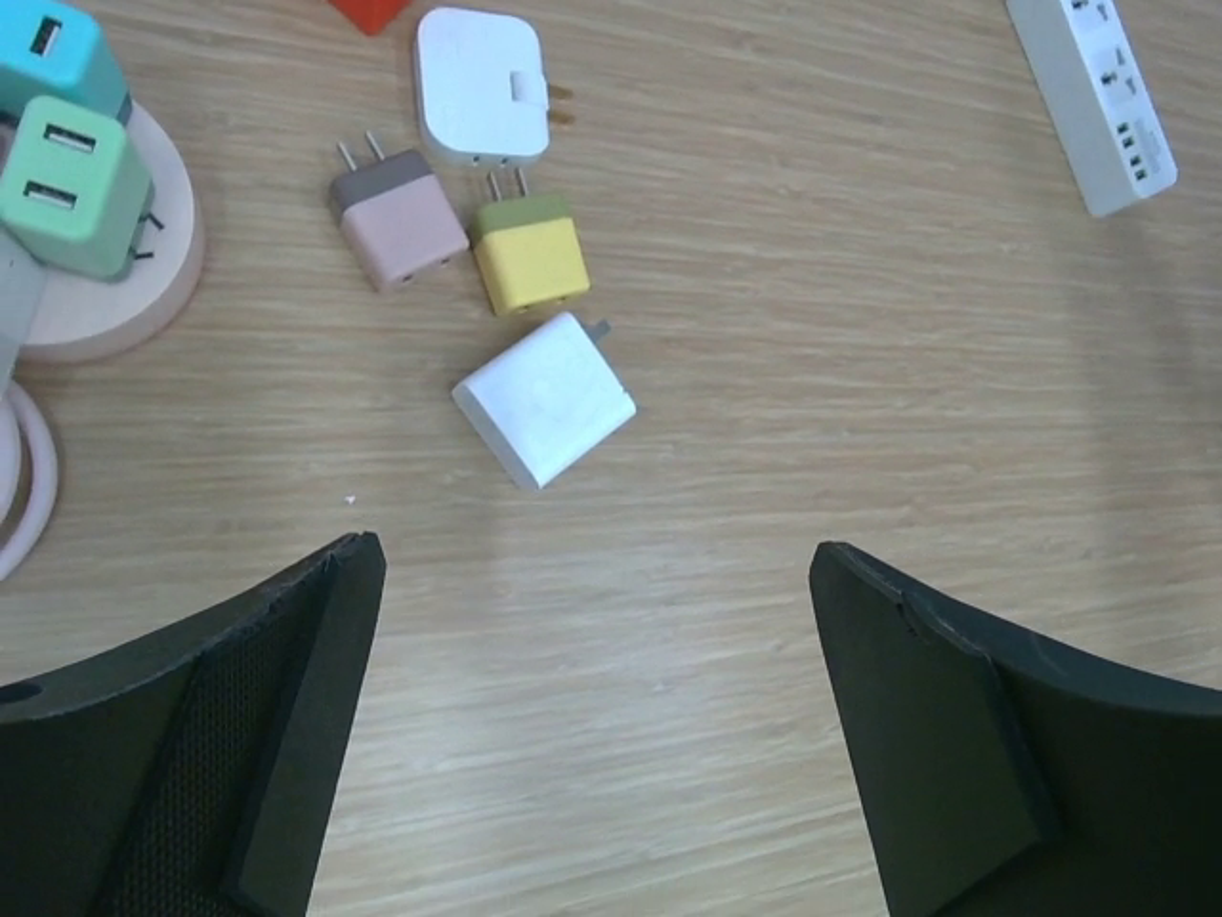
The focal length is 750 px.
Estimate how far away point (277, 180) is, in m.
0.304
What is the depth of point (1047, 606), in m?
0.443
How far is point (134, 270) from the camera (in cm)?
25.6
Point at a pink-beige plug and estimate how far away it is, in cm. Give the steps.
Position in the image: (401, 228)
Edges: (342, 230), (436, 179)
Span in the image = sqrt((436 - 342)^2 + (230 - 179)^2) = 107 px
True span: about 4.3 cm
Depth = focal length * true span / span in the image = 750 * 4.3 / 107 = 30.1 cm
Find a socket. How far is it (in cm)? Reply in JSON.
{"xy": [1075, 42], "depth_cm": 45.3}
